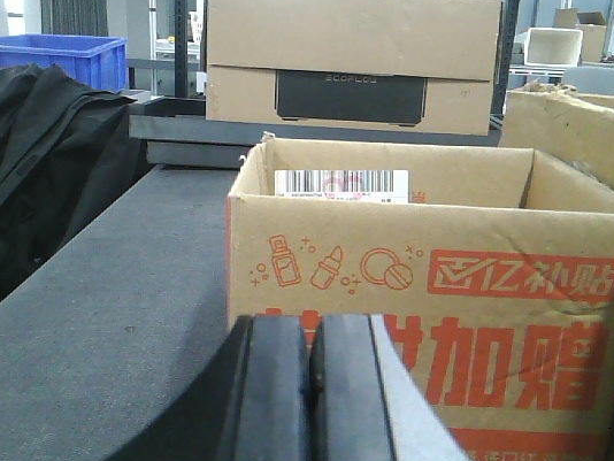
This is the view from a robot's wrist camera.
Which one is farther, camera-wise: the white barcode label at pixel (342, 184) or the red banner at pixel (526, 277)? The white barcode label.
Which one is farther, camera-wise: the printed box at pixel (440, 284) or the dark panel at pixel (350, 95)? The dark panel.
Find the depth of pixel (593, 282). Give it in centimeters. 27.3 centimeters.
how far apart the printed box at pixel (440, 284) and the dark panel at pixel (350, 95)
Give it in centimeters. 67.3 centimeters.
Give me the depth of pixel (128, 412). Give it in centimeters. 35.0 centimeters.
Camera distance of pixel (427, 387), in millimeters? 297 millimeters.
